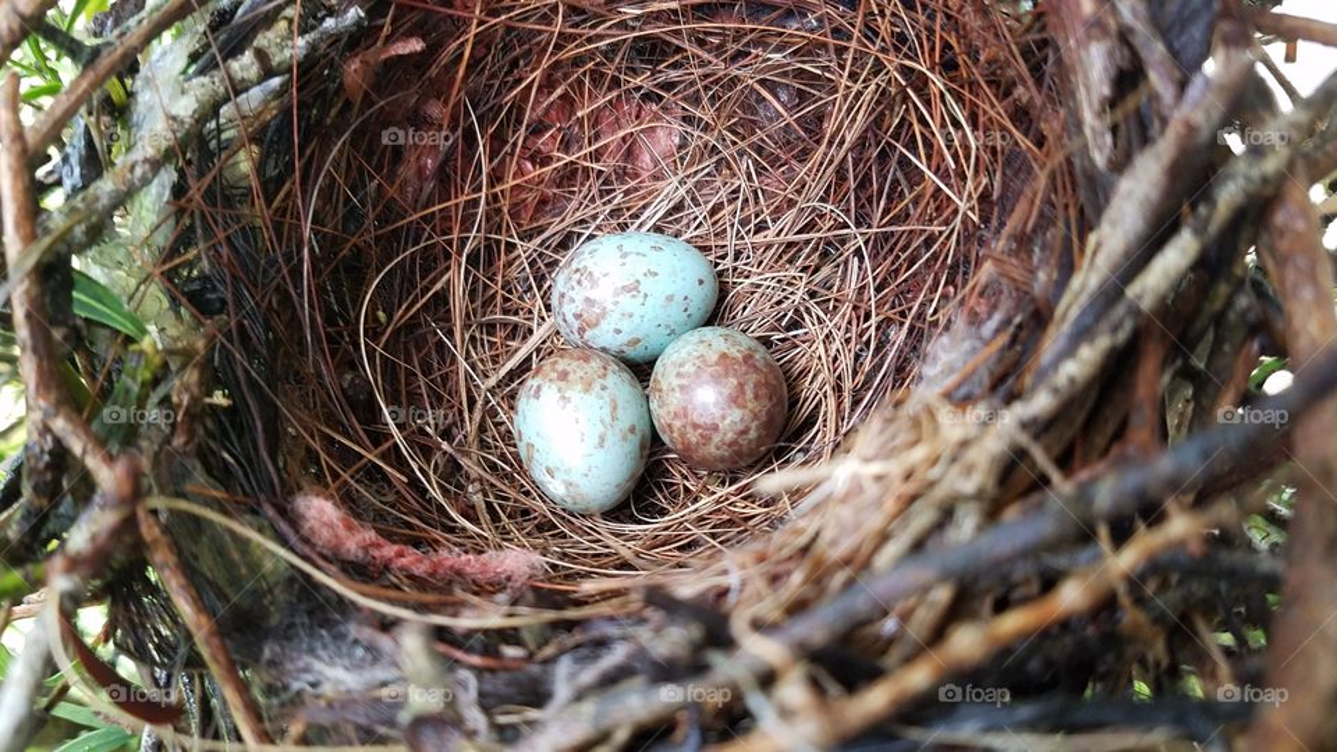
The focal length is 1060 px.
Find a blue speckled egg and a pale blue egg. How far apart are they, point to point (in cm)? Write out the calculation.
Blue speckled egg: pixel (632, 294), depth ~ 16.7 cm
Pale blue egg: pixel (582, 429), depth ~ 15.8 cm
Difference across the image ~ 2.2 cm
Depth difference = 16.7 - 15.8 = 0.9 cm
Straight-line distance = sqrt(difference across the image**2 + depth difference**2) = sqrt(2.2**2 + 0.9**2) = 2.4 cm
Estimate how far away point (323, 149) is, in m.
0.156
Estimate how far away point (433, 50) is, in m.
0.168
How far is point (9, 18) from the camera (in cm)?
11.6
